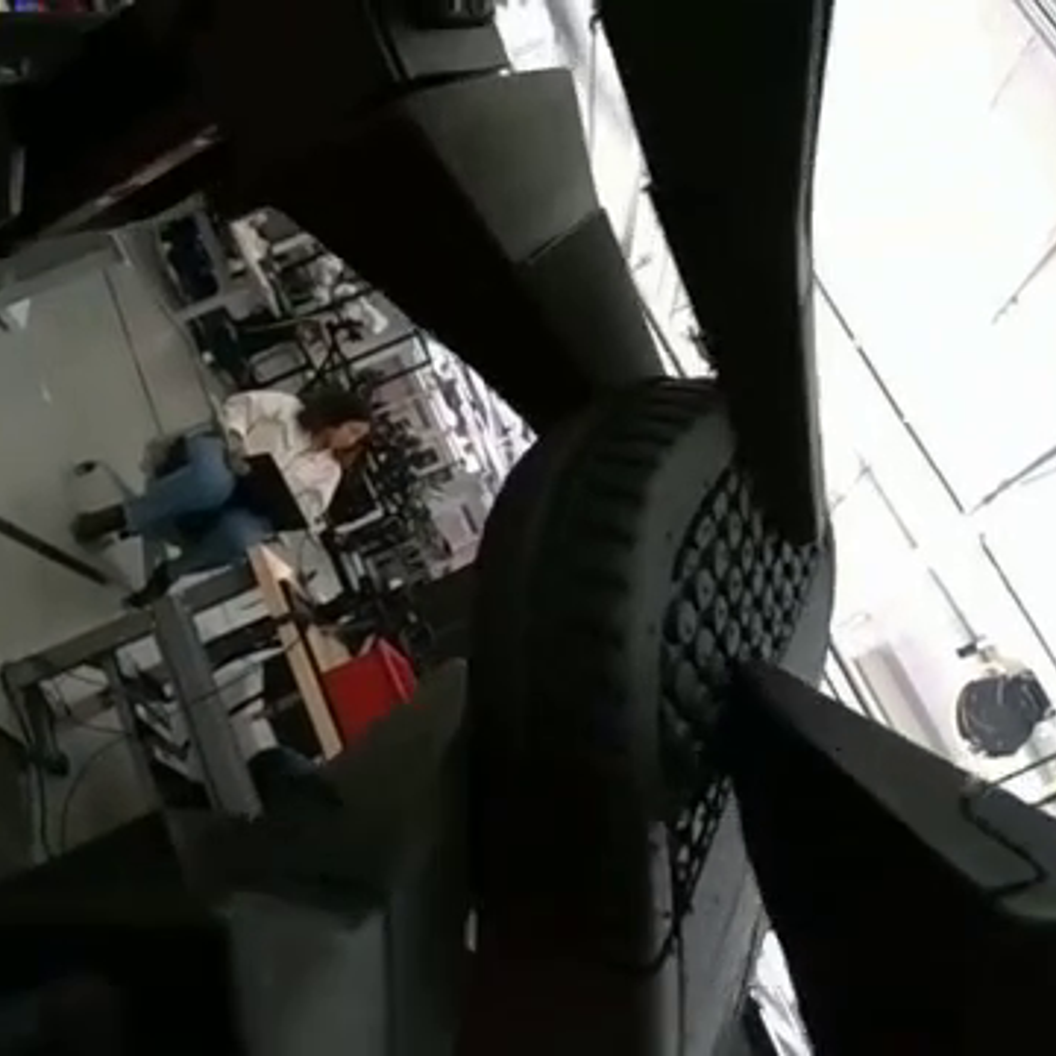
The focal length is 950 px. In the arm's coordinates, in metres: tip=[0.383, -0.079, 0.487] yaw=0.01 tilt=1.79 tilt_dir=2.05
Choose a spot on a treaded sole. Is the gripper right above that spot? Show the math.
Treaded sole: at (699, 573)
Spot straight below the gripper: (602, 694)
Gap right in the image ≈ -0.008 m, after correcting for the viewing angle (in raw pixels, the point is right of the landing spot)
Gap up in the image ≈ -0.012 m, after correcting for the viewing angle (in raw pixels, the point is above the landing spot)
Image right, in the arm's axes = (cos(yaw), sin(yaw)) = (cos(0.01), sin(0.01)) = (1.000, 0.010)
Image up, in the arm's axes = (-sin(yaw), cos(yaw)) = (-0.010, 1.000)
Move = gap right × image right + gap up × image up = -0.008 × (1.000, 0.010) + (-0.012) × (-0.010, 1.000) = (-0.008, -0.012) m
Goal = tip + move = (0.383, -0.079) + (-0.008, -0.012) = (0.375, -0.091) m
Length of the move = √((-0.008)² + (-0.012)²) = 0.014 m
Lined up (within 0.02 m)? 0.014 < 0.02, so yes
